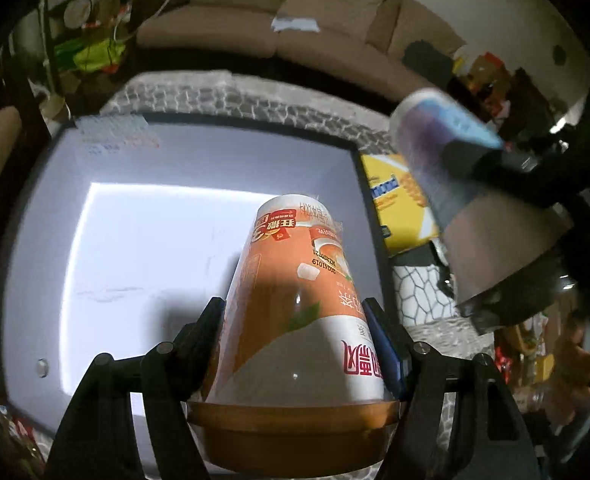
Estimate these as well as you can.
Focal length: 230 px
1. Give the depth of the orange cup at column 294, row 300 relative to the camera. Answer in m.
About 0.08 m.
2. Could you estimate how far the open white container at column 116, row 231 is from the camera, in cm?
23 cm, roughly.
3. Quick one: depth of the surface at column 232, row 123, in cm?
Its depth is about 21 cm.
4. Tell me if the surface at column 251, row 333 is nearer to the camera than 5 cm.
no
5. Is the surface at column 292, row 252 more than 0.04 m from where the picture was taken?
yes
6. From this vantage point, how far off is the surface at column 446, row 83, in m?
It's 1.06 m away.
